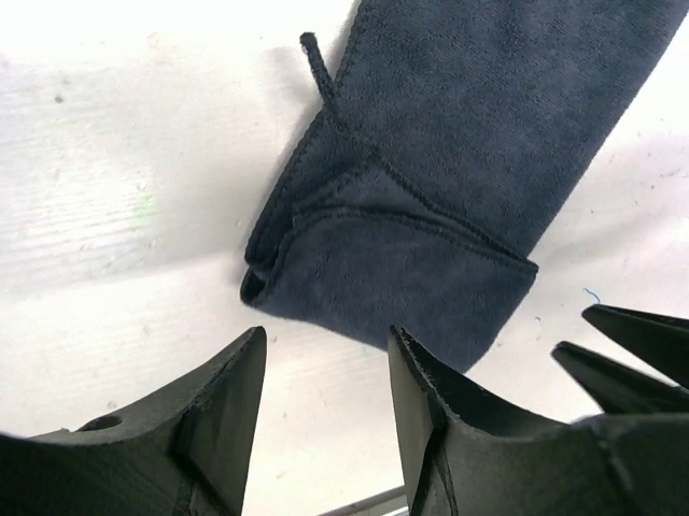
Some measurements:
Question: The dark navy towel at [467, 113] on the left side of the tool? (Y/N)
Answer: N

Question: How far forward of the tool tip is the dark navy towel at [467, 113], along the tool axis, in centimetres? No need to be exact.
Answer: ~10 cm

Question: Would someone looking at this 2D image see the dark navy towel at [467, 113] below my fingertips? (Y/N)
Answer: N

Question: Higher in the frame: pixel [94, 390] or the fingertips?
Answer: the fingertips

